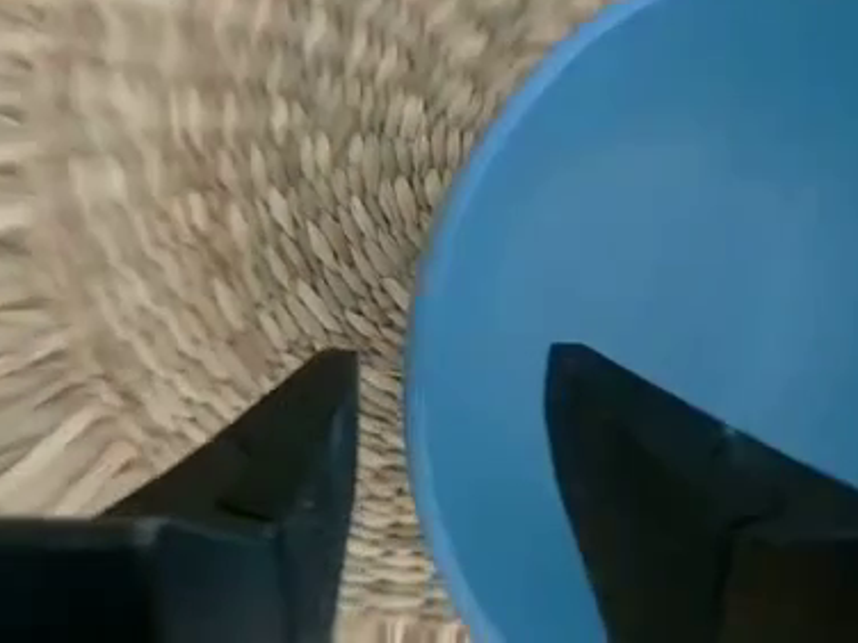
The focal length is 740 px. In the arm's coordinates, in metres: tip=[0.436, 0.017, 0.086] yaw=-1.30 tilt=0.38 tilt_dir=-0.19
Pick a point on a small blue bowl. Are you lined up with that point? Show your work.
Small blue bowl: pixel (786, 201)
Spot straight below the gripper: (378, 304)
Gap right in the picture ≈ 0.089 m
Gap up in the picture ≈ 0.025 m
Picture right, in the arm's axes = (cos(yaw), sin(yaw)) = (cos(-1.30), sin(-1.30)) = (0.267, -0.964)
Picture up, in the arm's axes = (-sin(yaw), cos(yaw)) = (0.964, 0.267)
Move = gap right * picture right + gap up * picture up = 0.089 * (0.267, -0.964) + 0.025 * (0.964, 0.267) = (0.048, -0.079) m
Target = tip + move = (0.436, 0.017) + (0.048, -0.079) = (0.484, -0.062) m
Length of the move = sqrt(0.048^2 + (-0.079)^2) = 0.092 m
Lined up (within 0.02 m)? 0.092 >= 0.02, so no
